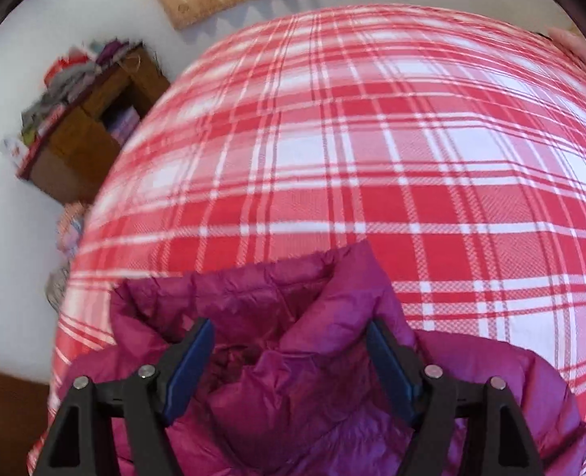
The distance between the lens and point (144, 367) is 2.6 inches.
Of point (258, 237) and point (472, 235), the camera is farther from point (258, 237).
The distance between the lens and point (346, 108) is 9.0 inches.
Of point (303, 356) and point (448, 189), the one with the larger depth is point (448, 189).
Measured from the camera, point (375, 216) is 6.4 inches away.
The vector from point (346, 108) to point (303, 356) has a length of 9.2 inches.
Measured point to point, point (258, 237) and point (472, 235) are 6.1 inches apart.
